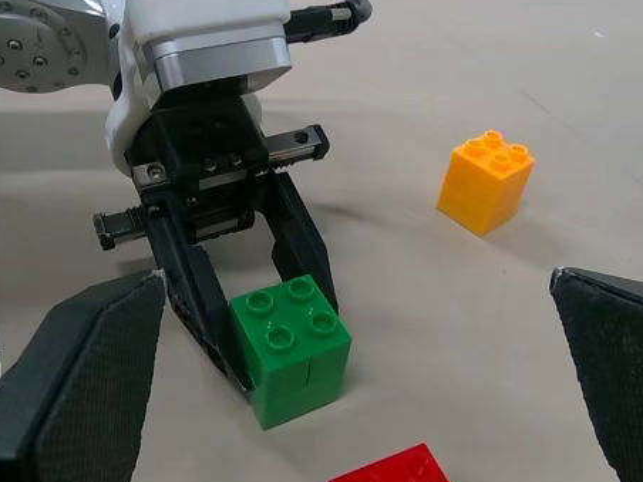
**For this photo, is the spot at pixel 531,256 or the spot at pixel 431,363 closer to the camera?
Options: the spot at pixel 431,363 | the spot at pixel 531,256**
the spot at pixel 431,363

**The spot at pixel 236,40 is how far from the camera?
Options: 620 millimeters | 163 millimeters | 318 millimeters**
163 millimeters

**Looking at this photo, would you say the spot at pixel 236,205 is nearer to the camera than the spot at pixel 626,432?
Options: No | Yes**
No

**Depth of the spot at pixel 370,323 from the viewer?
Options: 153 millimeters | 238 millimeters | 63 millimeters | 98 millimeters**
238 millimeters

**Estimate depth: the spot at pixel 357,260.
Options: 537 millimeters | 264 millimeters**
264 millimeters

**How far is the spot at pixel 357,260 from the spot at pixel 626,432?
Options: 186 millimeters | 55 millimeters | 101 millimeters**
186 millimeters

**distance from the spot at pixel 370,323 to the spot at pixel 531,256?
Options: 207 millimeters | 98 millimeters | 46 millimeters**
98 millimeters

